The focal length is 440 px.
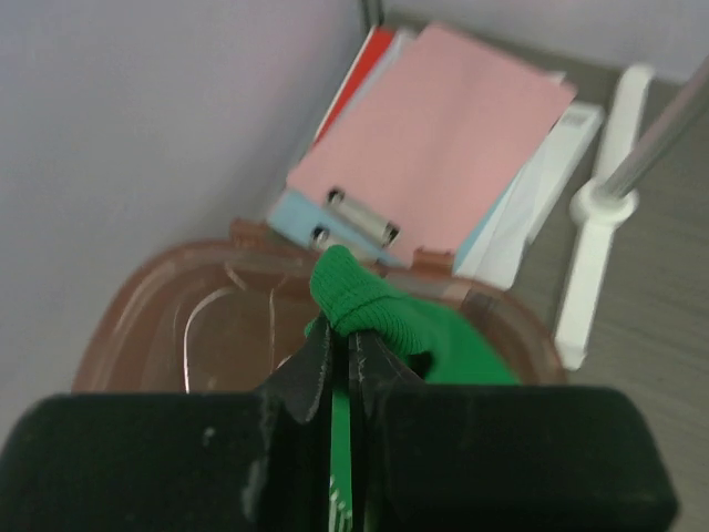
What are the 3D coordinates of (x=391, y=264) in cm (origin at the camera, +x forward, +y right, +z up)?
(47.5, 3.9, 0.4)

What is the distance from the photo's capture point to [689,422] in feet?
1.351

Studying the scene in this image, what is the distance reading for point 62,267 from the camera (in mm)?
354

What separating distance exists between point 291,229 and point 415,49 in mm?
304

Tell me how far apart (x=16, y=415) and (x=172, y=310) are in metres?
0.158

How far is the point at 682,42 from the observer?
49.0 centimetres

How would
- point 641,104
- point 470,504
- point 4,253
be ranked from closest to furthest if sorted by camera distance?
point 470,504 < point 4,253 < point 641,104

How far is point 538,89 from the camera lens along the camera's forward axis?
53.8 cm

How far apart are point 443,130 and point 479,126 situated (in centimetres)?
4.3

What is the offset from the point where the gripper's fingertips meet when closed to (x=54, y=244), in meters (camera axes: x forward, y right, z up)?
(0.191, -0.234, 0.037)

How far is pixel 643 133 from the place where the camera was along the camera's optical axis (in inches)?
20.26

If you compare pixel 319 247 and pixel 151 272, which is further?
pixel 319 247

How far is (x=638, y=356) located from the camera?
437mm

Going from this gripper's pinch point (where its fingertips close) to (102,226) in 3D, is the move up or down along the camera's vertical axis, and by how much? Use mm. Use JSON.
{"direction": "up", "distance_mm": 54}

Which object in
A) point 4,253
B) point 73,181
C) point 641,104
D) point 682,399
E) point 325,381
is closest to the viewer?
point 325,381

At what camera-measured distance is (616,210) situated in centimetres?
45.9

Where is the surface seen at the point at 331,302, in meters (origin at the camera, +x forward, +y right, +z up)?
(0.135, -0.007, -0.010)

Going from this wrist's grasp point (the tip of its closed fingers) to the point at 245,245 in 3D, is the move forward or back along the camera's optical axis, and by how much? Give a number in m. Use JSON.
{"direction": "forward", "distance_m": 0.273}

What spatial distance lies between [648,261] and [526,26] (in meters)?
0.337

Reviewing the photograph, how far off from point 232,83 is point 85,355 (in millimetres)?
304

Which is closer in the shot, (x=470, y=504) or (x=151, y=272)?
(x=470, y=504)

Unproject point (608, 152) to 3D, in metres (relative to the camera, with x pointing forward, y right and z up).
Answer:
(0.491, 0.289, 0.132)

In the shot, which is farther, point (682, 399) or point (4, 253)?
point (682, 399)

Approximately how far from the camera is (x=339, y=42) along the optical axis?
603mm

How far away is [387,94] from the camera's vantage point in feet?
1.853

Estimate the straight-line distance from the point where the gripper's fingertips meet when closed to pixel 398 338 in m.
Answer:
0.024

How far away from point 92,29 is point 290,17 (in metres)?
0.248
